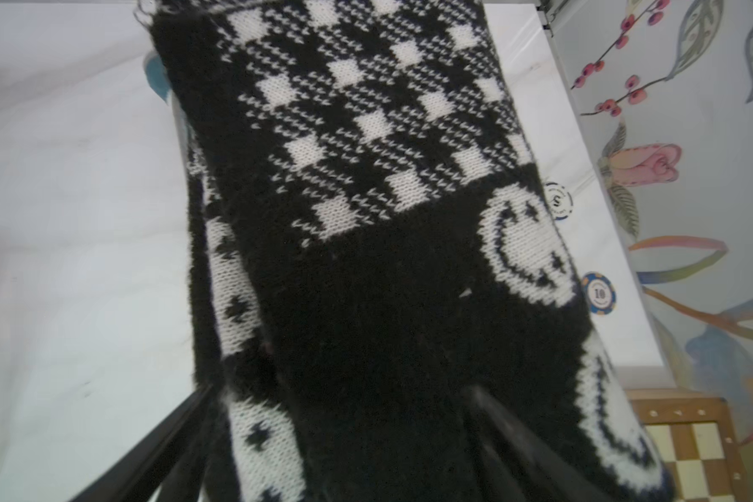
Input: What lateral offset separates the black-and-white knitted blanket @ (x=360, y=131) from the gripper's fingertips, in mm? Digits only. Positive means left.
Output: -10
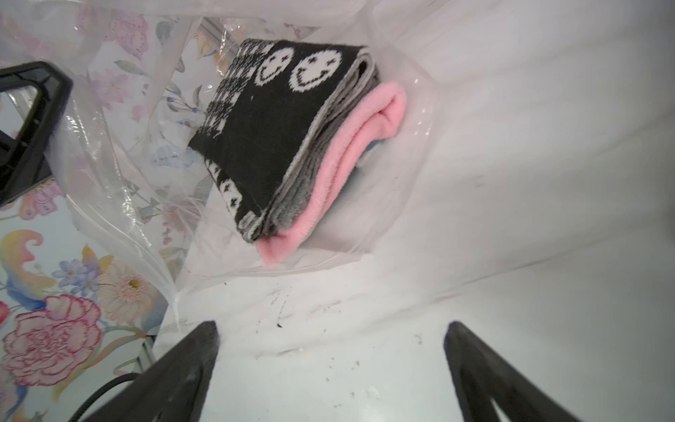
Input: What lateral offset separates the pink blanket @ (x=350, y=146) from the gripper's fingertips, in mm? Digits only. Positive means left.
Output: -20
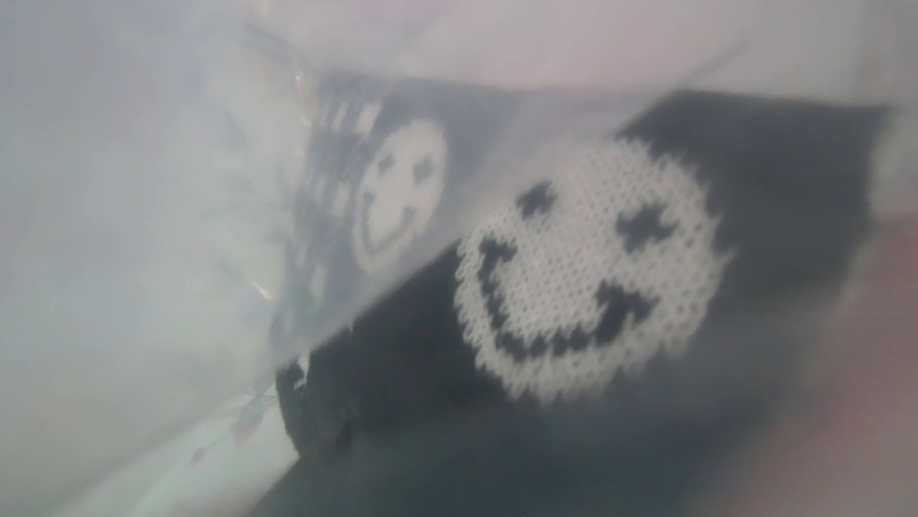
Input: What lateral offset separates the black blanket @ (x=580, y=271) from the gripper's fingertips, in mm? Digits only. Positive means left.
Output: -26
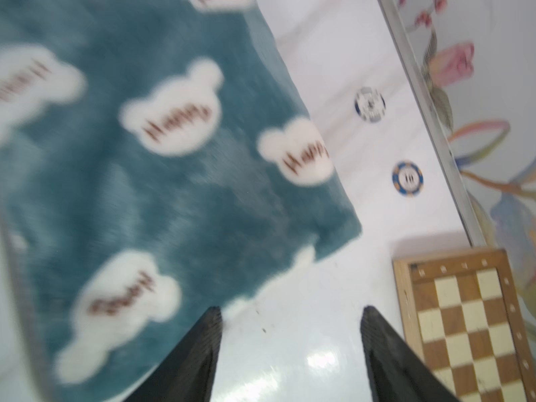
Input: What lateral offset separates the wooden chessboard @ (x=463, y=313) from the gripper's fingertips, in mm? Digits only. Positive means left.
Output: -176
